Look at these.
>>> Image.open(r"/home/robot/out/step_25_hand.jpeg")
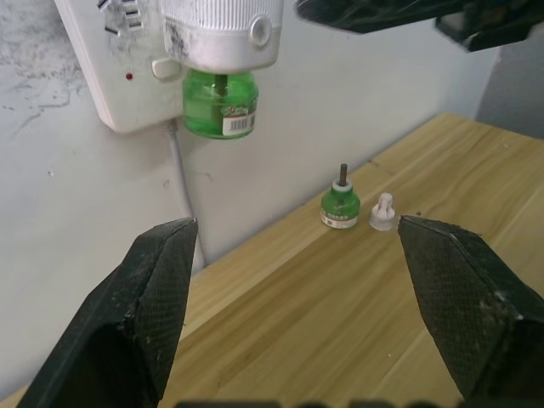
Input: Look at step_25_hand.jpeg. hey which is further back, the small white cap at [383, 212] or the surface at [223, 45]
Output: small white cap at [383, 212]
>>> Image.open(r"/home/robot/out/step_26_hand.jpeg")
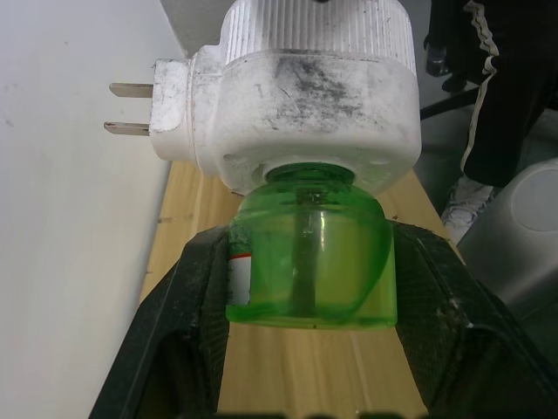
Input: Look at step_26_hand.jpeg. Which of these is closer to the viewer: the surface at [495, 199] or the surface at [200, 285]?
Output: surface at [200, 285]
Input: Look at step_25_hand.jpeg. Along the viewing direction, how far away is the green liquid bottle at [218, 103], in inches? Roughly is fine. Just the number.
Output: 7
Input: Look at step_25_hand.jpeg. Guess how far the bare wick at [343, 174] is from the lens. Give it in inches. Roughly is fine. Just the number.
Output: 14
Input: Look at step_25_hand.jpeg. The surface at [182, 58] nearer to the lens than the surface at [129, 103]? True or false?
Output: true
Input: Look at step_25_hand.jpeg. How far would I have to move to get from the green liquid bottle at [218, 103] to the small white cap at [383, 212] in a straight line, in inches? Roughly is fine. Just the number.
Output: 10
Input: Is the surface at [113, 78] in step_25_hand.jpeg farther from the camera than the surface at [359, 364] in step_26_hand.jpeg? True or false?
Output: false
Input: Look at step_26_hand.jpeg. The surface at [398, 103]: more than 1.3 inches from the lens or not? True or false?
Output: true
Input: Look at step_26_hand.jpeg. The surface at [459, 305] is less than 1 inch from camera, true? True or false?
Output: false
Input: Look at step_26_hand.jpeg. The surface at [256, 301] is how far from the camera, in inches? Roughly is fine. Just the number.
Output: 3
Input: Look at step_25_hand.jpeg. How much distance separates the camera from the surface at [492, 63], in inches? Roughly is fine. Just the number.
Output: 26
